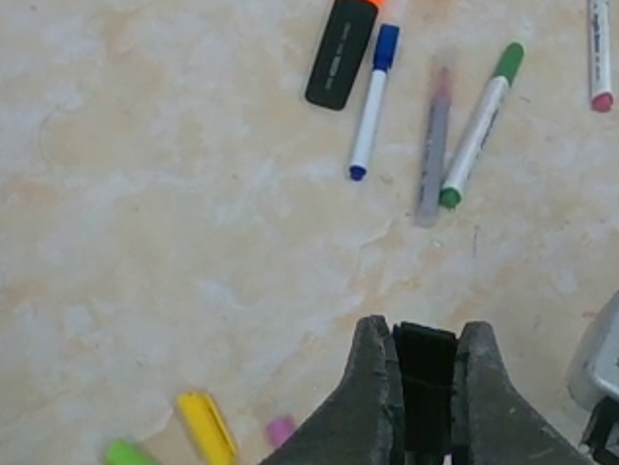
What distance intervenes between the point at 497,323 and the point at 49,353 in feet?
0.723

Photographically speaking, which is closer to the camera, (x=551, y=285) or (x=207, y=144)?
(x=551, y=285)

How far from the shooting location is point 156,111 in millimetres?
441

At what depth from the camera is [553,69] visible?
0.464 m

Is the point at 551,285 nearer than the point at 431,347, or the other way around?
the point at 431,347

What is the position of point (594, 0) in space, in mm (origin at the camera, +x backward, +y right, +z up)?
(-481, 188, 153)

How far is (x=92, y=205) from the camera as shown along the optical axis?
0.415 metres

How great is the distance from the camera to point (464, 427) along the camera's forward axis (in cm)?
9.1

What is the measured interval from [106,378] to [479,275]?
19.4 centimetres

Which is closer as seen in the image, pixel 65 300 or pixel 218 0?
pixel 65 300

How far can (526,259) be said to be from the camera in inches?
16.04

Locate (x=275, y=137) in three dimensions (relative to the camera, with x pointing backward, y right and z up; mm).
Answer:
(-436, -18, 53)

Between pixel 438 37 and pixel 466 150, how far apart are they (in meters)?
0.089

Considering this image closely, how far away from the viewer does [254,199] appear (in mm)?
419

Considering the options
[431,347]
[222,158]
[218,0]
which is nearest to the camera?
[431,347]

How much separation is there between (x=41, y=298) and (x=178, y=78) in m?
0.144

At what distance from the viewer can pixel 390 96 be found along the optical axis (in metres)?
0.450

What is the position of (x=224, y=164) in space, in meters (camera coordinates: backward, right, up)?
(-0.428, -0.045, 0.037)

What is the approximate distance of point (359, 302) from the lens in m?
0.395

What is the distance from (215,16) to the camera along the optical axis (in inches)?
18.56

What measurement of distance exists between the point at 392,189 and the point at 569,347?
0.424 ft

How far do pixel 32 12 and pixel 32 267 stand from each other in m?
0.161

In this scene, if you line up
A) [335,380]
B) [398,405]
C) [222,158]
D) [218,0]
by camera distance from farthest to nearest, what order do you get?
[218,0] → [222,158] → [335,380] → [398,405]
